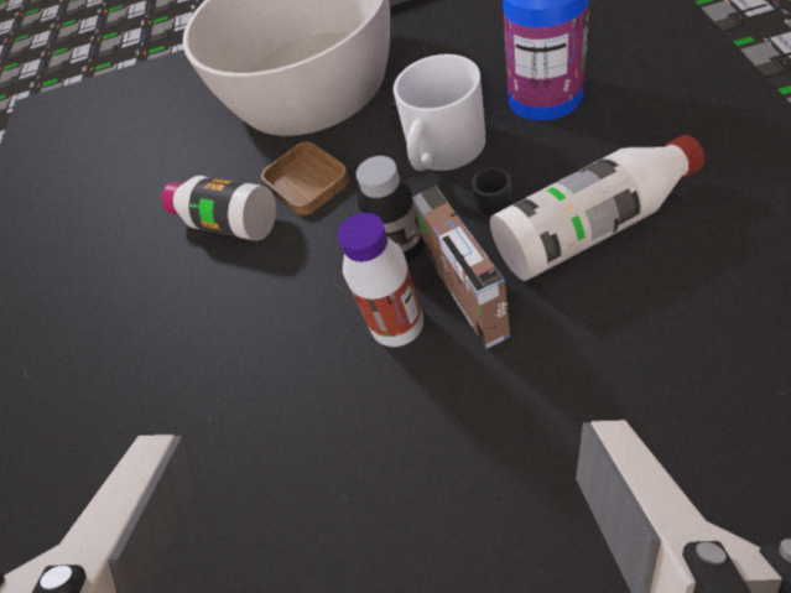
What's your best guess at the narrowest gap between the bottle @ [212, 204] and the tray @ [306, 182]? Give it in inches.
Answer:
0.4in
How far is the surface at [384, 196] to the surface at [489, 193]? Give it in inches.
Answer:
3.8in
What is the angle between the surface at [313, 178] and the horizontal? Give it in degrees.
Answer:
0 degrees
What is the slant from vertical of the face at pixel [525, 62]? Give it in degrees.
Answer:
0 degrees
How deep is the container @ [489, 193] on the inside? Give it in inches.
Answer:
0.8in
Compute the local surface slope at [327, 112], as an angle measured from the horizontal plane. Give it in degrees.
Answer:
71 degrees
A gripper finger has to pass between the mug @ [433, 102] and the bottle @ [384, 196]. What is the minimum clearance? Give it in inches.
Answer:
1.6in
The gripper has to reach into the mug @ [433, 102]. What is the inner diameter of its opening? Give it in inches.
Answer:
2.7in
